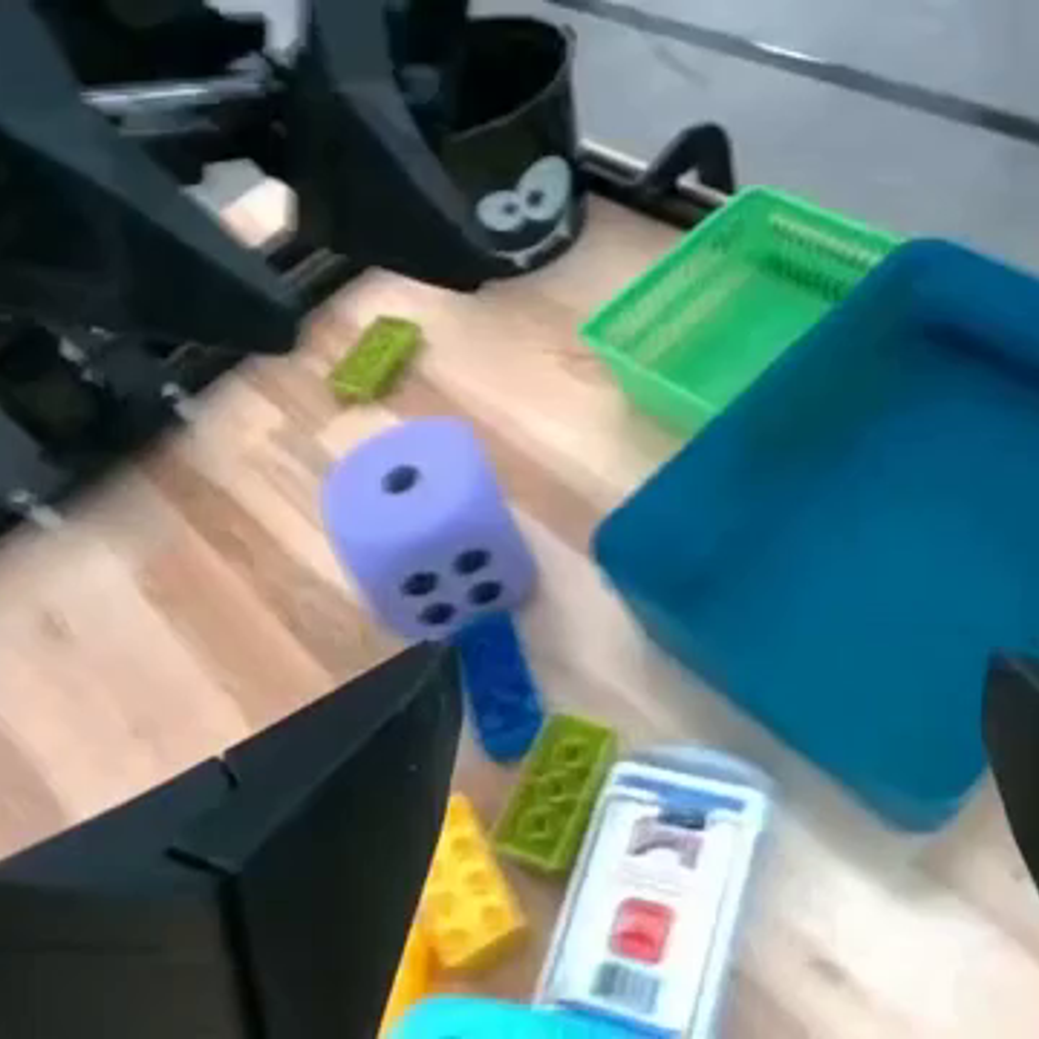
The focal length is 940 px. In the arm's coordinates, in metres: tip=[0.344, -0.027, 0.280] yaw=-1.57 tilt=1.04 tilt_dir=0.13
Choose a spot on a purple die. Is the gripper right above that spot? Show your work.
Purple die: pixel (419, 532)
Spot straight below the gripper: below the image
Error right in the image ≈ -0.153 m
Error up in the image ≈ 0.198 m
Image right, in the arm's axes = (cos(yaw), sin(yaw)) = (cos(-1.57), sin(-1.57)) = (0.001, -1.000)
Image up, in the arm's axes = (-sin(yaw), cos(yaw)) = (1.000, 0.001)
Move = error right × image right + error up × image up = -0.153 × (0.001, -1.000) + 0.198 × (1.000, 0.001) = (0.198, 0.153) m
Target = tip + move = (0.344, -0.027) + (0.198, 0.153) = (0.542, 0.126) m
Distance to move = √(0.198² + 0.153²) = 0.250 m
Lined up (within 0.02 m)? 0.250 ≥ 0.02, so no
